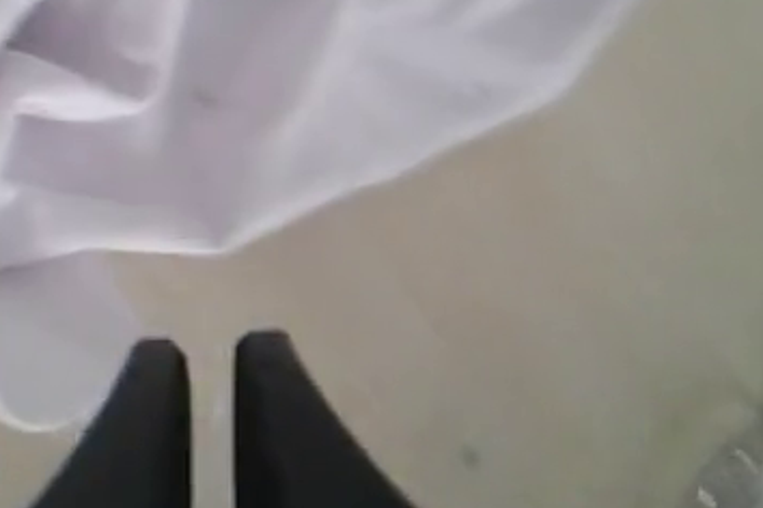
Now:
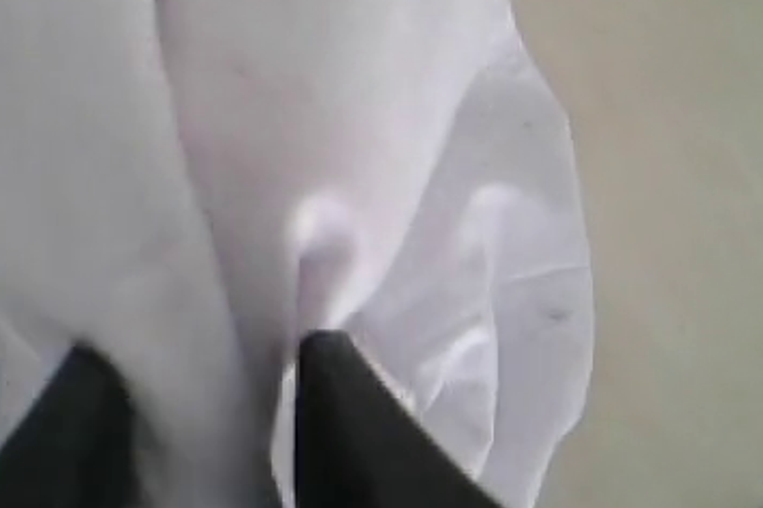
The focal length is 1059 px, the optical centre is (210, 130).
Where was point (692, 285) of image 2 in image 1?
[653, 81]
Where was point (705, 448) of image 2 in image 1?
[645, 303]
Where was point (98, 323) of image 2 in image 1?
moved
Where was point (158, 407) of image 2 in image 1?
moved
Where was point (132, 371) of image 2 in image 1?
moved
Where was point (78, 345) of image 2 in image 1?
on the gripper
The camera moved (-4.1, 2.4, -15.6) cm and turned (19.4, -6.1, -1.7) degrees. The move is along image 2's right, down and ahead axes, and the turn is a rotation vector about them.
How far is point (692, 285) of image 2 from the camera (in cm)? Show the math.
In image 1: (653, 81)
Lens distortion: small
With the camera's turn undone = (653, 81) rotated by (-19.4, 6.1, 1.7) degrees = (814, 473)
Parallax in y = 473 - 285 = 188 px
Pixels from centre = 473 - 130 = 343 px
Depth = (focal length * move down - pixels from centre * move ahead) / parallax = (1059 * 2.4 - 343 * (-15.6)) / 188 = (2541.6 - (-5350.8)) / 188 = 7892.4 / 188 = 42.0 cm
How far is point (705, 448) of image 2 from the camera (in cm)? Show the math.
In image 1: (645, 303)
Lens distortion: small
With the camera's turn undone = (645, 303) rotated by (-19.4, 6.1, 1.7) degrees = (841, 751)
Parallax in y = 751 - 448 = 303 px
Pixels from centre = 751 - 130 = 621 px
Depth = (focal length * move down - pixels from centre * move ahead) / parallax = (1059 * 2.4 - 621 * (-15.6)) / 303 = (2541.6 - (-9687.6)) / 303 = 12229.2 / 303 = 40.4 cm
